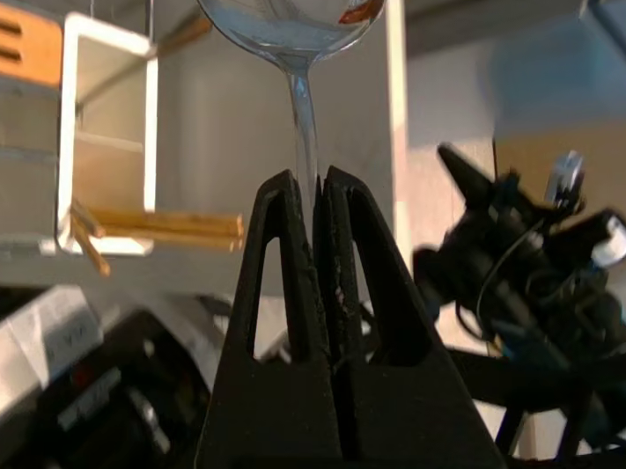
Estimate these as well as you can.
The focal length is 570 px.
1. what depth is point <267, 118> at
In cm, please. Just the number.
39.0
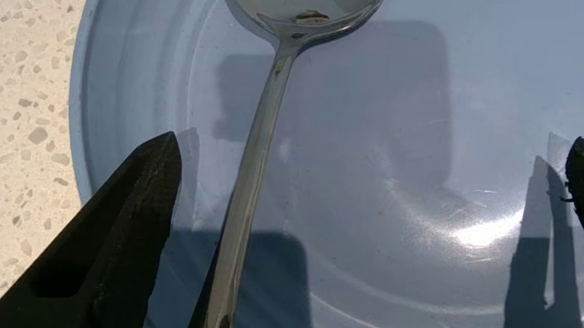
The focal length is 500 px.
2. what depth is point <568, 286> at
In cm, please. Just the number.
12.0
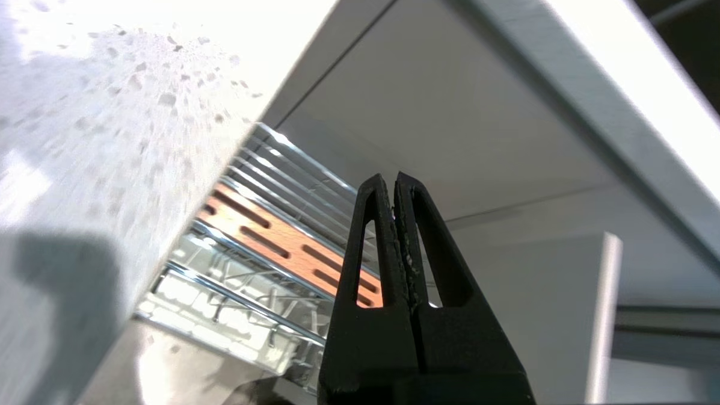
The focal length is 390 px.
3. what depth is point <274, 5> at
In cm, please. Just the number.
17.2
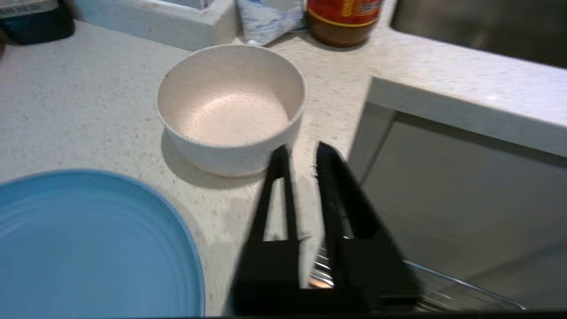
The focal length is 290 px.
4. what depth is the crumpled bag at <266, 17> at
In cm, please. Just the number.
35.0
